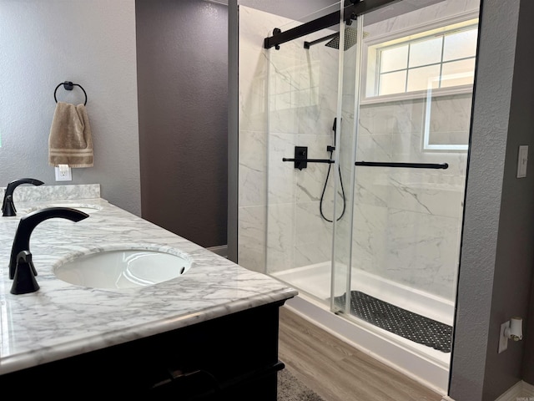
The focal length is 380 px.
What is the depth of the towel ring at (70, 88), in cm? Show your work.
Opposite edges: (53, 92), (87, 96)
Actual size ≈ 18.2 cm
Size in the image = √((87 - 53)² + (96 - 92)²) = 34 px
Depth = focal length · actual size / size in the image = 380 · 18.2 / 34 = 203.4 cm
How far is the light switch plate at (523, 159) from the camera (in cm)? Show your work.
Opposite edges: (523, 145), (521, 178)
Actual size ≈ 12.5 cm
Size in the image = √((523 - 521)² + (178 - 145)²) = 33 px
Depth = focal length · actual size / size in the image = 380 · 12.5 / 33 = 143.9 cm
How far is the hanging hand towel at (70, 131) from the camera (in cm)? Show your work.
Opposite edges: (70, 103), (71, 167)
Actual size ≈ 33.4 cm
Size in the image = √((71 - 70)² + (167 - 103)²) = 64 px
Depth = focal length · actual size / size in the image = 380 · 33.4 / 64 = 198.3 cm
